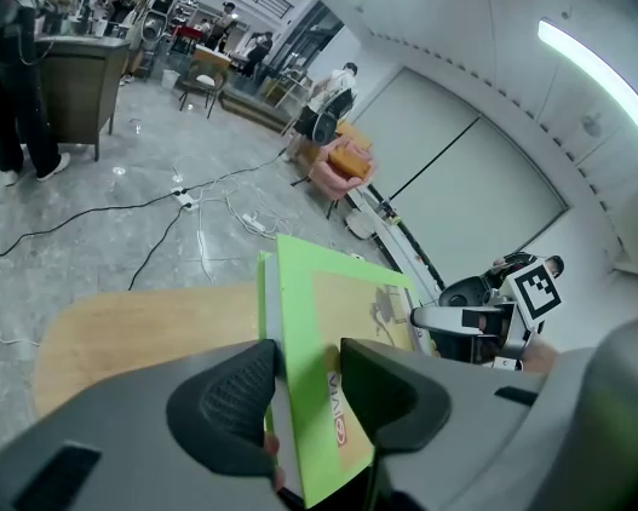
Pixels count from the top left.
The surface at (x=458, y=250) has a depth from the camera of 247 cm.
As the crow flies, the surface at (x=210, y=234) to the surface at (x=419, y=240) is 296 cm.
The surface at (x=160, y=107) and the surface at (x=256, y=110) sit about 204 cm from each other.
